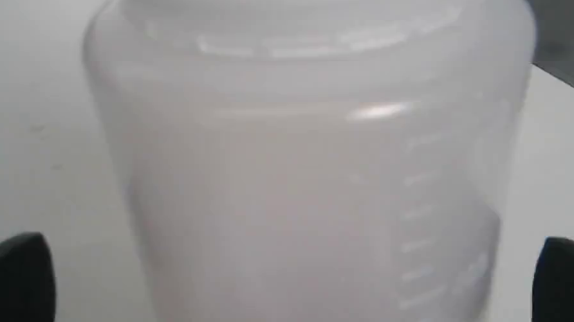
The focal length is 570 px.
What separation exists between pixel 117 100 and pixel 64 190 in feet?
0.311

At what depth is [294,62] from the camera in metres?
0.417

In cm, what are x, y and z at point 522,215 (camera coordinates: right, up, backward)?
(11.1, -2.6, -27.4)

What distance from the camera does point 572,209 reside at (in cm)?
27.7

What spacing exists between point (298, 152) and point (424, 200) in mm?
75

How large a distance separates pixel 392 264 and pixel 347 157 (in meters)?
0.083

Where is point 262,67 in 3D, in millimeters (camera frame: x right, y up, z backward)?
(-18, 67, -410)

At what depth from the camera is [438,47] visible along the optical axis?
43.6 centimetres

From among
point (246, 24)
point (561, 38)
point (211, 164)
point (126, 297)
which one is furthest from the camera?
point (561, 38)

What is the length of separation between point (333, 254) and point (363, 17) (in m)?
0.250

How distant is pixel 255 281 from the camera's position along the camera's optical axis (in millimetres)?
242

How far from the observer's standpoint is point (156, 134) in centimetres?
33.9

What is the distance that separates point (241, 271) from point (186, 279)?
23 millimetres

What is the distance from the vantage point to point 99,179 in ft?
0.994

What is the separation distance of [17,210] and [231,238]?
0.108 meters

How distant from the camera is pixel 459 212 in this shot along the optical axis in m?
0.276

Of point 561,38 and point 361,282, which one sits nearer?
point 361,282

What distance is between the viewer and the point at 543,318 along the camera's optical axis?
0.109 m

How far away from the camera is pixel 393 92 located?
0.376 metres

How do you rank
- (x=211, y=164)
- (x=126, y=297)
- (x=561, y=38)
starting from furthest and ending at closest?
(x=561, y=38), (x=211, y=164), (x=126, y=297)

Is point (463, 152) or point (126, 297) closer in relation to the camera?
point (126, 297)

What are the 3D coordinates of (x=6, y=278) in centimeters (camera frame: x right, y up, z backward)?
(-4.7, -2.0, -9.7)

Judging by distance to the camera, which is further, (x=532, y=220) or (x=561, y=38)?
(x=561, y=38)
